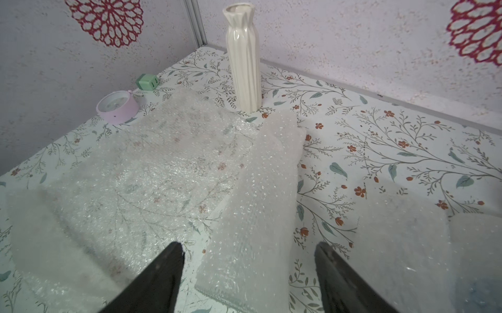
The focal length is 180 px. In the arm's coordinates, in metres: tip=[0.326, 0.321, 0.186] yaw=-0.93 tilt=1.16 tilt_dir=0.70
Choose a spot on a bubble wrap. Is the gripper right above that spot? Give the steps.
Bubble wrap: pixel (244, 266)
Spot straight below the gripper: (261, 276)
Error right in the picture ≈ -0.016 m
Error up in the picture ≈ 0.007 m
Picture right, in the arm's axes = (cos(yaw), sin(yaw)) = (cos(-0.93), sin(-0.93)) = (0.598, -0.802)
Picture up, in the arm's axes = (-sin(yaw), cos(yaw)) = (0.802, 0.598)
Move = error right × picture right + error up × picture up = -0.016 × (0.598, -0.802) + 0.007 × (0.802, 0.598) = (-0.004, 0.017) m
Target = tip + move = (0.326, 0.321) + (-0.004, 0.017) = (0.322, 0.338) m
Length of the move = √((-0.004)² + 0.017²) = 0.017 m
Lined up (within 0.02 m)? 0.017 < 0.02, so yes
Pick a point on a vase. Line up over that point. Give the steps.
Vase: pixel (243, 47)
Spot straight below the gripper: (261, 276)
Error right in the picture ≈ -0.015 m
Error up in the picture ≈ 0.303 m
Picture right, in the arm's axes = (cos(yaw), sin(yaw)) = (cos(-0.93), sin(-0.93)) = (0.598, -0.802)
Picture up, in the arm's axes = (-sin(yaw), cos(yaw)) = (0.802, 0.598)
Move = error right × picture right + error up × picture up = -0.015 × (0.598, -0.802) + 0.303 × (0.802, 0.598) = (0.234, 0.193) m
Target = tip + move = (0.326, 0.321) + (0.234, 0.193) = (0.560, 0.514) m
Length of the move = √(0.234² + 0.193²) = 0.303 m
Lined up already (within 0.02 m)? 0.303 ≥ 0.02, so no
